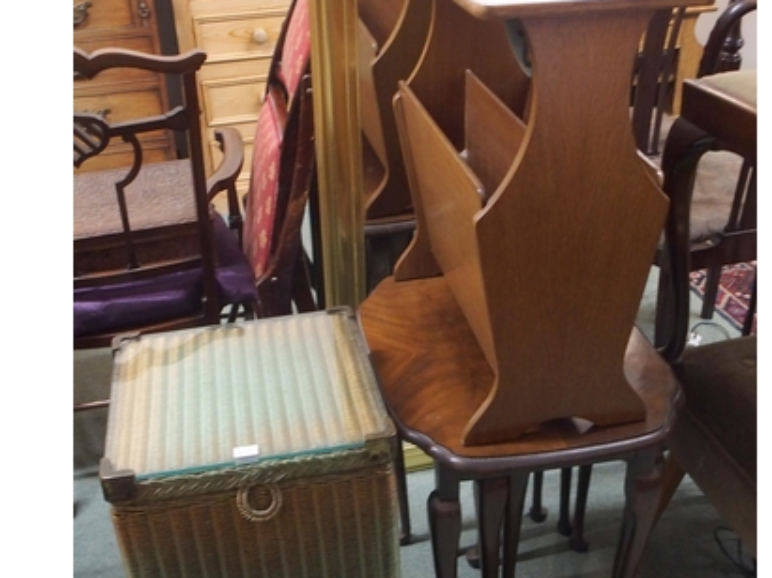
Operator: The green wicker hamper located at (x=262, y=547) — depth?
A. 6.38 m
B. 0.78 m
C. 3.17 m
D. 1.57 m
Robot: D. 1.57 m
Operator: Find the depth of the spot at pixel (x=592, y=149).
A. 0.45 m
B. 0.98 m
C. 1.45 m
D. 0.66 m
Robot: C. 1.45 m
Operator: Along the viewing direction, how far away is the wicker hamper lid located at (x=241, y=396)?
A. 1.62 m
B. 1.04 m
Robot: A. 1.62 m
